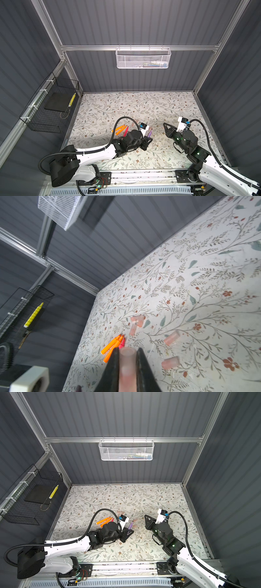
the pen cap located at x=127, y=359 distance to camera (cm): 7.7
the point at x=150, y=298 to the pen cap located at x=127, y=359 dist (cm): 33.8
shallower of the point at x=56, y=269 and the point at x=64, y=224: point at x=64, y=224
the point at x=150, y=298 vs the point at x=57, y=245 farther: point at x=57, y=245
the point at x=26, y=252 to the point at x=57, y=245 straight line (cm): 21.8
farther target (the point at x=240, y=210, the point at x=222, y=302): point at x=240, y=210
